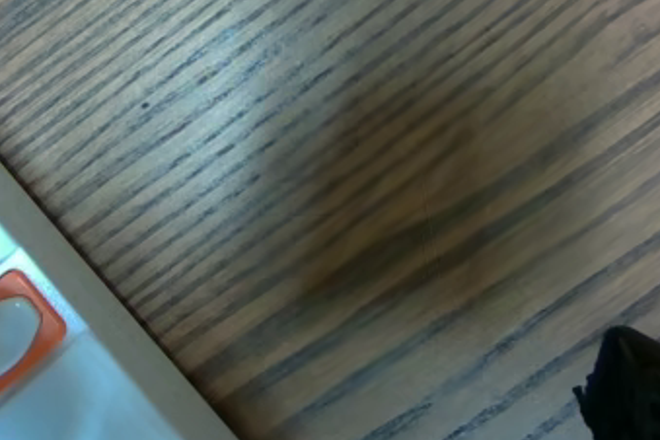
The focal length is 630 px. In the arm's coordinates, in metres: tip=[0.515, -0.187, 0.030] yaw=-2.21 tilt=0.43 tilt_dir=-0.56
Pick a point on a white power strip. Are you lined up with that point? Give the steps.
White power strip: at (94, 405)
Where the gripper would land: (296, 299)
Error right in the picture ≈ -0.035 m
Error up in the picture ≈ -0.013 m
Picture right, in the arm's axes = (cos(yaw), sin(yaw)) = (cos(-2.21), sin(-2.21)) = (-0.597, -0.803)
Picture up, in the arm's axes = (-sin(yaw), cos(yaw)) = (0.803, -0.597)
Move = error right * picture right + error up * picture up = -0.035 * (-0.597, -0.803) + (-0.013) * (0.803, -0.597) = (0.010, 0.036) m
New position = tip + move = (0.515, -0.187) + (0.010, 0.036) = (0.525, -0.151) m
Distance to move = sqrt(0.010^2 + 0.036^2) = 0.037 m
Lined up (within 0.02 m)? 0.037 >= 0.02, so no
